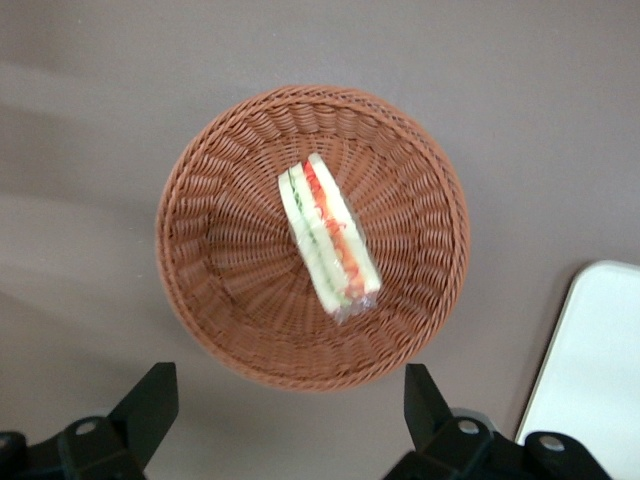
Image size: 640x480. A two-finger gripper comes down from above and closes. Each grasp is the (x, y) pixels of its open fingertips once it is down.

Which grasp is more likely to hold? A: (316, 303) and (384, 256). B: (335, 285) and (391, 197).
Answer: A

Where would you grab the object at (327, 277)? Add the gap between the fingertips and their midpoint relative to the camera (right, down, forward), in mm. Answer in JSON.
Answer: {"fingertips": [[297, 275], [378, 243]], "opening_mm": 72, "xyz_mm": [12, 12, 317]}

